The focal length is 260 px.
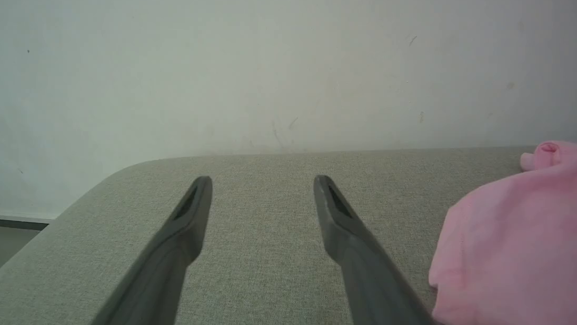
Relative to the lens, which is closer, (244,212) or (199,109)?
(244,212)

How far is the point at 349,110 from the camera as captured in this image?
419 millimetres

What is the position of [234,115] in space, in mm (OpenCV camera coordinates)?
(-94, -81, 438)

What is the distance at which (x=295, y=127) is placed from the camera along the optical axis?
1.456 ft

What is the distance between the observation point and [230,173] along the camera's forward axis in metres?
0.369

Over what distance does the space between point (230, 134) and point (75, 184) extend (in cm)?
51.2

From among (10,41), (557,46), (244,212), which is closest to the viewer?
(244,212)

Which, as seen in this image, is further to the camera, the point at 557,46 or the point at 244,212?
the point at 557,46

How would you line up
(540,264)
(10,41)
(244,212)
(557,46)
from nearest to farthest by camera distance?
(540,264) < (244,212) < (557,46) < (10,41)

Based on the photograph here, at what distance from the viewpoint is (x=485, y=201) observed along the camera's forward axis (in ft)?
0.651

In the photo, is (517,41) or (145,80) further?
(145,80)

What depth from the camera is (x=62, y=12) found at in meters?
0.374

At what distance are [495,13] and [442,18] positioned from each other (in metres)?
0.067

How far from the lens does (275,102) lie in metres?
0.419

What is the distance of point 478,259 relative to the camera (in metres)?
0.172

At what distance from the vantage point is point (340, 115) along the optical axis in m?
0.425

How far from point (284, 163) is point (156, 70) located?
10.44 inches

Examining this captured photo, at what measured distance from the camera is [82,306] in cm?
21.2

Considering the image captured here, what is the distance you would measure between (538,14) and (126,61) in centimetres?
60.6

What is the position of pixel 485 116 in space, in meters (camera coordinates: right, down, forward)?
(0.306, -0.071, 0.409)

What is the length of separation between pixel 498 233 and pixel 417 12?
0.290m

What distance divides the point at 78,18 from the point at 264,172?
399 mm

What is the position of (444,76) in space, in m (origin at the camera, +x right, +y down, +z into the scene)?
(0.227, -0.125, 0.378)
